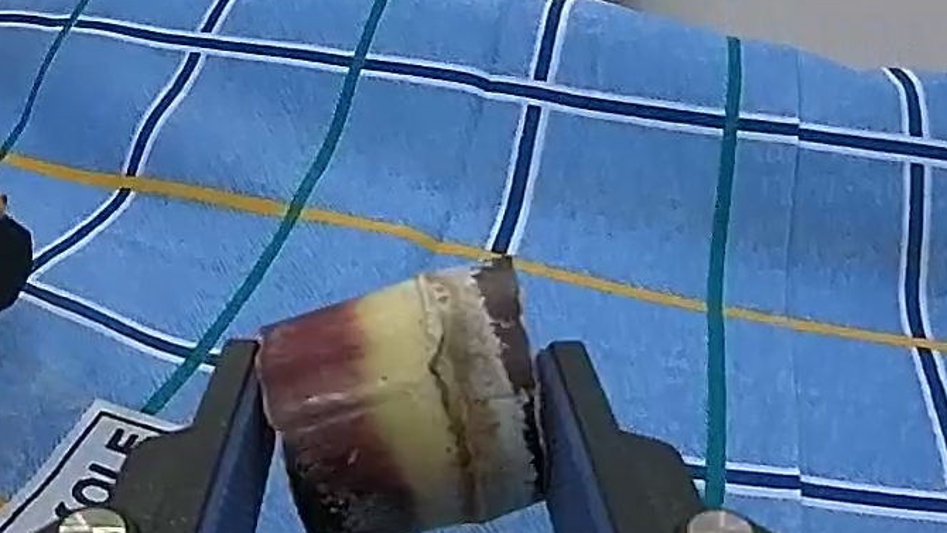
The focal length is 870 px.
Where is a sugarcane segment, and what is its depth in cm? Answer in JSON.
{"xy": [406, 414], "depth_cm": 10.3}
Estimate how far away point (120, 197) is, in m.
0.343
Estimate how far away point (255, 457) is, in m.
0.104
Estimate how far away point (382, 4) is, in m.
0.383
